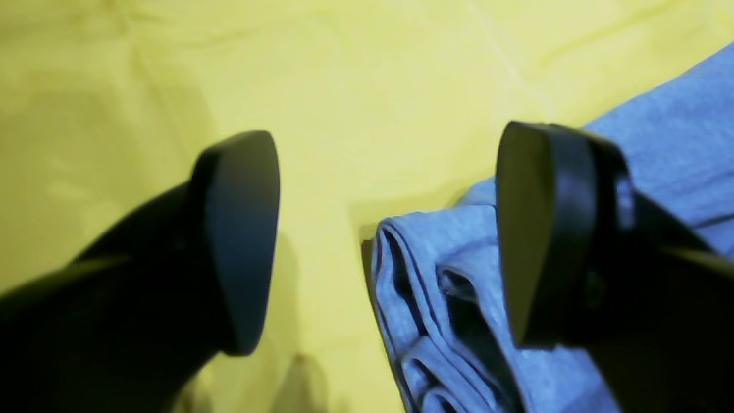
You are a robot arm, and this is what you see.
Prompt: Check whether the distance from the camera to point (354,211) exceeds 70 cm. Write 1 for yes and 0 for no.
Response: 0

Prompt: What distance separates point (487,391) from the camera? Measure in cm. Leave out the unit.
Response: 25.6

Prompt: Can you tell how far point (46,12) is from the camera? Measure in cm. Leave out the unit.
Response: 30.1

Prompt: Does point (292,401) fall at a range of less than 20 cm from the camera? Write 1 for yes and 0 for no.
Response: 0

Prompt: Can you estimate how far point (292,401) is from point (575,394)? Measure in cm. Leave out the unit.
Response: 14.3

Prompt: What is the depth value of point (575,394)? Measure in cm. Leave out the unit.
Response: 26.9

